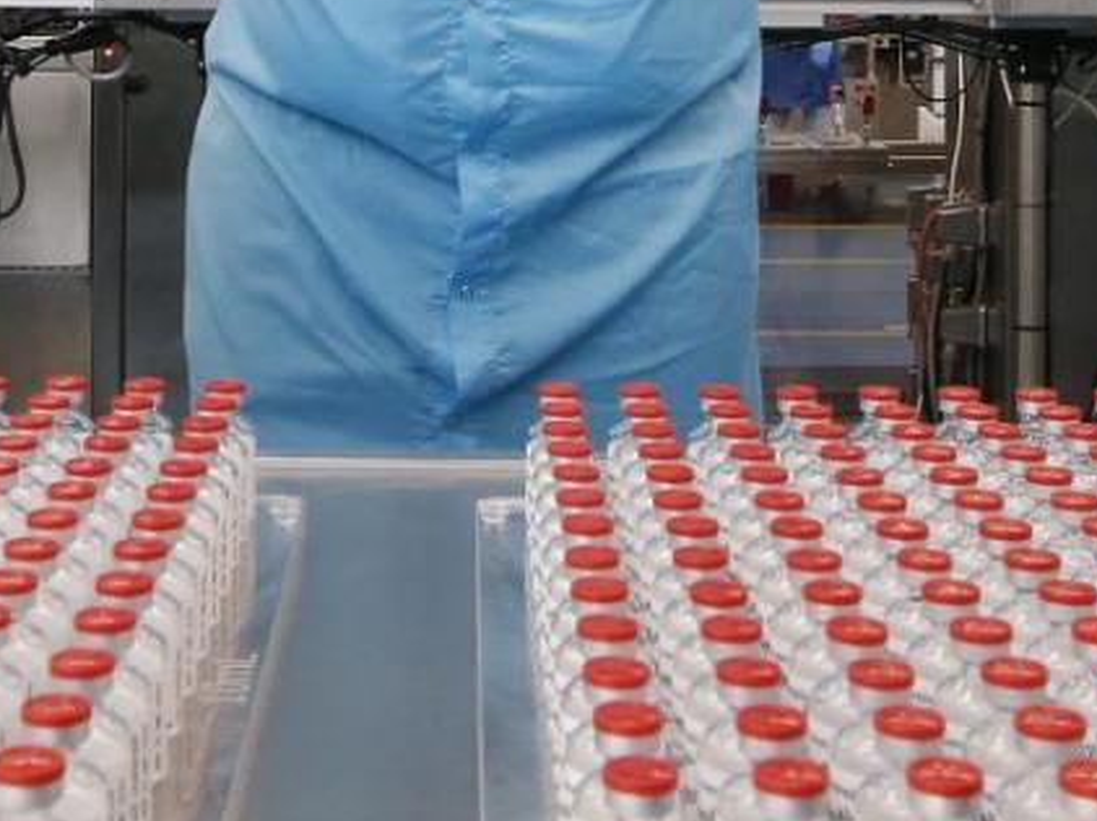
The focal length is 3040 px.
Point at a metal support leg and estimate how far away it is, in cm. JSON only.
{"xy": [1030, 229], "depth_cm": 288.9}
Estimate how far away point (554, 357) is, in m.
1.740
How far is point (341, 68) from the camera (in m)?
1.697
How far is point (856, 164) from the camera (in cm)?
308.7
